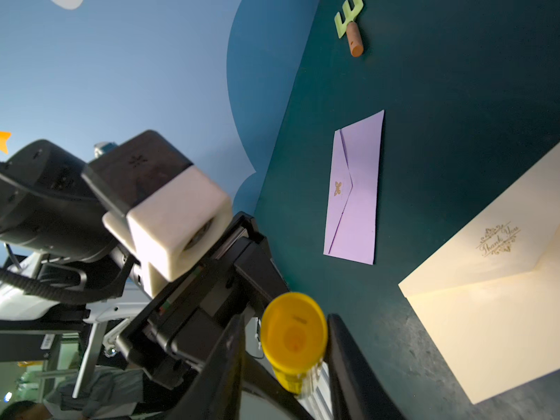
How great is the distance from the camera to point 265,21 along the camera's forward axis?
1.946ft

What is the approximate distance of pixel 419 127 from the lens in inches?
11.92

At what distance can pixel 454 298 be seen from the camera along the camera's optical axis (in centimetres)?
24.2

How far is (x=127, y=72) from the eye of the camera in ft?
1.735

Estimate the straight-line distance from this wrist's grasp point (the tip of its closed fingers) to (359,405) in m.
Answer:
0.036

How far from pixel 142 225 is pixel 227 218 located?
0.033 meters

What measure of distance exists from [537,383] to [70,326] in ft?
1.750

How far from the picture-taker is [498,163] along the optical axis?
226 millimetres

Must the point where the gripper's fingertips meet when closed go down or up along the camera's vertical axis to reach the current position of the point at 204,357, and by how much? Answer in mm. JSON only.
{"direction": "down", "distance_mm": 27}

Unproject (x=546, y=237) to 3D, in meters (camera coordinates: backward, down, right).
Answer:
(-0.192, 0.020, 0.215)

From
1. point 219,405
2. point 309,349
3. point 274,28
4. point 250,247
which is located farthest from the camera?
point 274,28

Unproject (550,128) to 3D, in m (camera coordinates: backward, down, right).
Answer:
(-0.199, -0.065, 0.232)

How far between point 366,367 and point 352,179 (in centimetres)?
34.5

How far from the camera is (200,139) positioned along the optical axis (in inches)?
25.10

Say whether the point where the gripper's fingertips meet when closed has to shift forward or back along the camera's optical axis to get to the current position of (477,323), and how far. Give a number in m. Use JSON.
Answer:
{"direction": "forward", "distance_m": 0.126}

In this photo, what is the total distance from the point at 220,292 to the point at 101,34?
25.09 inches

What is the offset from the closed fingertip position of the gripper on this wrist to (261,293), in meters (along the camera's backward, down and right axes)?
(-0.056, 0.004, -0.016)

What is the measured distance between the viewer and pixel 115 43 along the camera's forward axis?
1.651 ft

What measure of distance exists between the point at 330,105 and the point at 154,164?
1.519 feet

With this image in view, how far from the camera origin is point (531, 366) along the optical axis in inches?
7.55

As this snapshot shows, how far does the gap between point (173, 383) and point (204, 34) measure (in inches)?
26.02

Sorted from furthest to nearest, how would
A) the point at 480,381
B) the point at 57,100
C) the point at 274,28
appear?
1. the point at 274,28
2. the point at 57,100
3. the point at 480,381

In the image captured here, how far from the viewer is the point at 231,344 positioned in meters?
0.090

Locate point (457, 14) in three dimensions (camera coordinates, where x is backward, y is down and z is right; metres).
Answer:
(-0.281, -0.227, 0.222)

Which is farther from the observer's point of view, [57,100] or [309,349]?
[57,100]

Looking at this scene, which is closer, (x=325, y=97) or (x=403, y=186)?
(x=403, y=186)

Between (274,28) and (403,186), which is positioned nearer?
(403,186)
